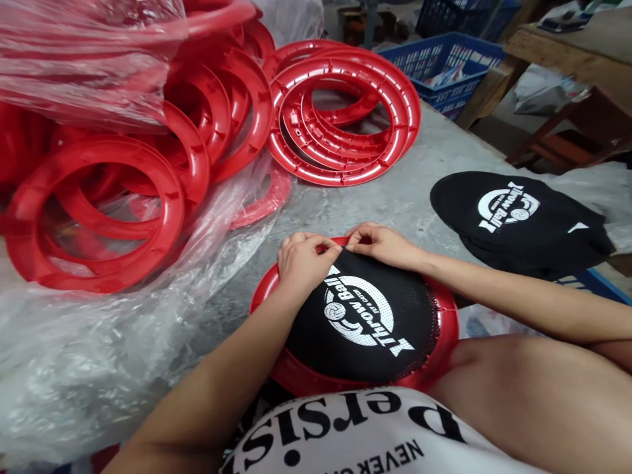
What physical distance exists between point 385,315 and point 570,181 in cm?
109.9

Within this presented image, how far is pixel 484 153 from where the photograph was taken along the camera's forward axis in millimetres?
465

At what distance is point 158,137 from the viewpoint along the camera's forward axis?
1.409 feet

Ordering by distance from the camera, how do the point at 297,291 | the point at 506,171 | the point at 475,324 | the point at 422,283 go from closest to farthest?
the point at 297,291, the point at 422,283, the point at 506,171, the point at 475,324

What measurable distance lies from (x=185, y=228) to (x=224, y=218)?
0.08m

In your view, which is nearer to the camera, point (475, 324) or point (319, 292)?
point (319, 292)

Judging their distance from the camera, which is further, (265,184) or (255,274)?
(265,184)

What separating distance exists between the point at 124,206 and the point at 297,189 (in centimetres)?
32.2

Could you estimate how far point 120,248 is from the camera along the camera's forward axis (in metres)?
0.39

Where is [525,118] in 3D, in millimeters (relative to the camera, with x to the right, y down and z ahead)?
(1626, -1216, 1486)

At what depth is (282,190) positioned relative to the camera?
0.42 meters

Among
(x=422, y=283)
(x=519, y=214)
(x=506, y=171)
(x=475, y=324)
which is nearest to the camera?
(x=422, y=283)

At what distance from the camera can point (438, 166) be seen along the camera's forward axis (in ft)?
1.49

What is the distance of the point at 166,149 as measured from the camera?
42.3 cm

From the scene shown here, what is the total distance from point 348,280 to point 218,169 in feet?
1.09

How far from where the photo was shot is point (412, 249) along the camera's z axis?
10.71 inches

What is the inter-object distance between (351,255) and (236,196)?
23.3cm

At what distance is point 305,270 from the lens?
10.67 inches

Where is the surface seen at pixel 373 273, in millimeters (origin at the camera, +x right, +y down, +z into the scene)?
(91, 76, 320)

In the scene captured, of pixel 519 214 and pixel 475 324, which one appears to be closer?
pixel 519 214

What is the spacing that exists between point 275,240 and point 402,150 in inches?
14.40

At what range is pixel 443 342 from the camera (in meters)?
0.26

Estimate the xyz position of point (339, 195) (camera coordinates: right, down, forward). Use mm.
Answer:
(50, -115, 434)
